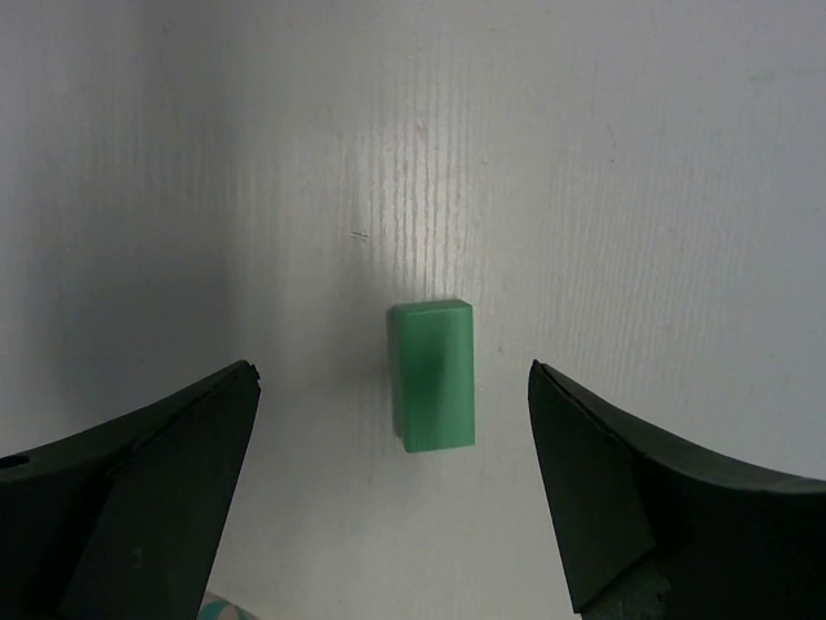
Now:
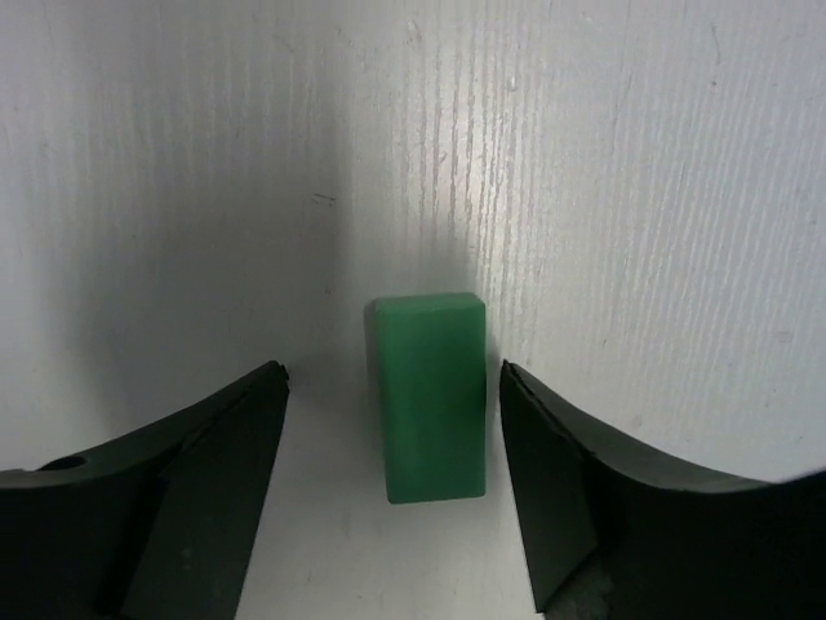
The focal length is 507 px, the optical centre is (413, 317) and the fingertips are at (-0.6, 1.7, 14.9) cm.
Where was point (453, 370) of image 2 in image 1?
[451, 354]
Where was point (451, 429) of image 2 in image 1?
[451, 396]
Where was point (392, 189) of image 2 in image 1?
[405, 229]
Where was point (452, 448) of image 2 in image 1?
[452, 410]
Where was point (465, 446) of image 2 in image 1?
[461, 408]
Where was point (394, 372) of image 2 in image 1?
[411, 355]
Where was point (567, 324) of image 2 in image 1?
[525, 321]
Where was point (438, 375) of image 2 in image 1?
[441, 357]
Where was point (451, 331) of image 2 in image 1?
[448, 326]
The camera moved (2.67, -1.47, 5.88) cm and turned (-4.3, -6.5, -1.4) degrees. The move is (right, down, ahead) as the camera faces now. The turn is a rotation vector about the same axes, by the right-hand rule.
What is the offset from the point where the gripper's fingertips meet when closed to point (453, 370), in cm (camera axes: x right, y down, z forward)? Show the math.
Match in image 1: (451, 354)
Lens distortion: small
Corrected for the turn = (451, 354) rotated by (4.3, 6.5, 1.4) degrees = (509, 318)
Parallax in x = 509 − 453 = 56 px
Pixels from centre = 509 − 413 = 96 px
Depth = (focal length × move right − pixels from centre × move ahead) ÷ parallax = (507 × 2.67 − 96 × 5.88) ÷ 56 = (1353.69 − 564.48) ÷ 56 = 789.21 ÷ 56 = 14.1 cm
Right of the camera = (x − centre x) × depth ÷ focal length = (453 − 413) × 14.1 ÷ 507 = 1.1 cm
Down from the camera = (y − centre y) × depth ÷ focal length = (370 − 317) × 14.1 ÷ 507 = 1.5 cm
Offset = (right, down, depth) − fingertips = (1.1, 1.5, 14.1) − (-0.6, 1.7, 14.9) = (1.7, -0.2, -0.8) cm
Between the fingers? yes
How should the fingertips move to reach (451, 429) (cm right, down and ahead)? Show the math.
Match in image 1: (451, 396)
Lens distortion: small
Corrected for the turn = (451, 396) rotated by (4.3, 6.5, 1.4) degrees = (508, 360)
Parallax in y = 360 − 429 = -69 px
Pixels from centre = 360 − 317 = 43 px
Depth = (focal length × move down − pixels from centre × move ahead) ÷ parallax = (507 × (-1.47) − 43 × 5.88) ÷ (-69) = (-745.29 − 252.84) ÷ (-69) = -998.13 ÷ (-69) = 14.5 cm
Right of the camera = (x − centre x) × depth ÷ focal length = (451 − 413) × 14.5 ÷ 507 = 1.1 cm
Down from the camera = (y − centre y) × depth ÷ focal length = (429 − 317) × 14.5 ÷ 507 = 3.2 cm
Offset = (right, down, depth) − fingertips = (1.1, 3.2, 14.5) − (-0.6, 1.7, 14.9) = (1.7, 1.5, -0.4) cm
Between the fingers? yes
